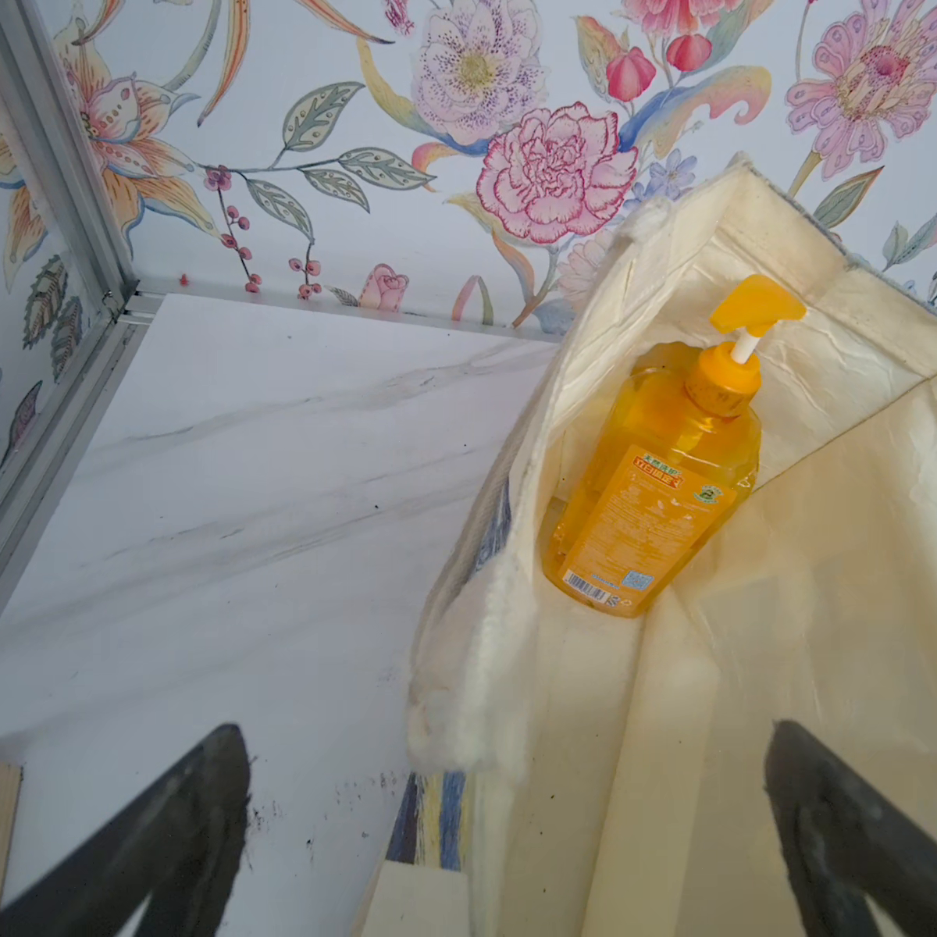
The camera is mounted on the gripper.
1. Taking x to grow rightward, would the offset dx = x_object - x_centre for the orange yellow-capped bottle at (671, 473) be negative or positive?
Positive.
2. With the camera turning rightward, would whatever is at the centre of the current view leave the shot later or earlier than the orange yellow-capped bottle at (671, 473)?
Earlier.
